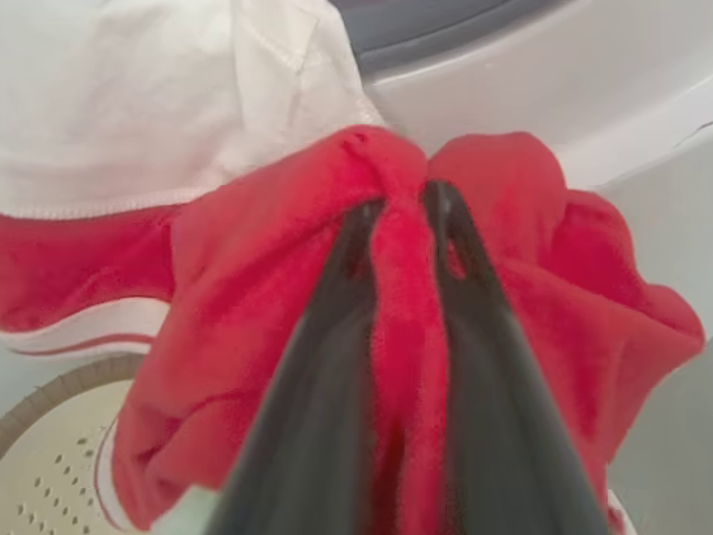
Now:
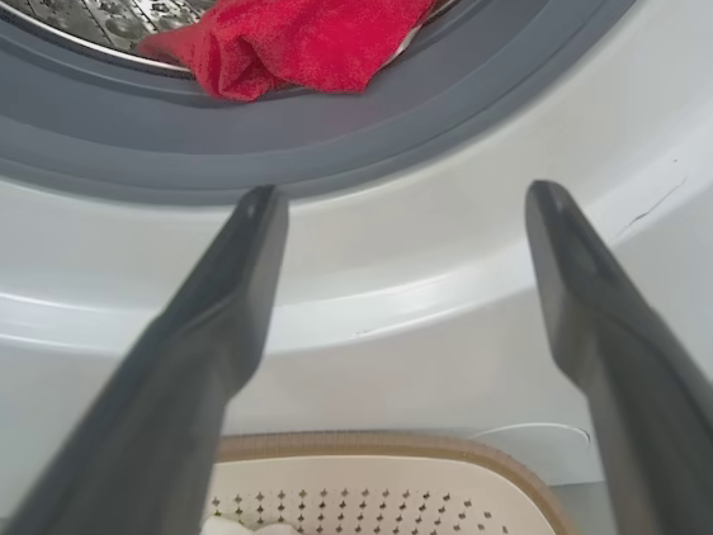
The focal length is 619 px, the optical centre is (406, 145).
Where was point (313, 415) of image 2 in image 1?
hidden
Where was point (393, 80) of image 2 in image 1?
out of view
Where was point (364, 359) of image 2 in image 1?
hidden
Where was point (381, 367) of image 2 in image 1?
hidden
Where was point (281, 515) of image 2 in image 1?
hidden
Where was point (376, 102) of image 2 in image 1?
out of view
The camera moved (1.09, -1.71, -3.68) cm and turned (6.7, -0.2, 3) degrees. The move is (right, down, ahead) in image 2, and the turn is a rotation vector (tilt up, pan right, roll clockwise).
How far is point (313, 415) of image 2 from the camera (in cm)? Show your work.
Match in image 1: hidden, so can't triangulate
Depth: about 33.6 cm
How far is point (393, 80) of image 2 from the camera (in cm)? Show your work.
Match in image 1: out of view, so can't triangulate
Depth: about 25.2 cm
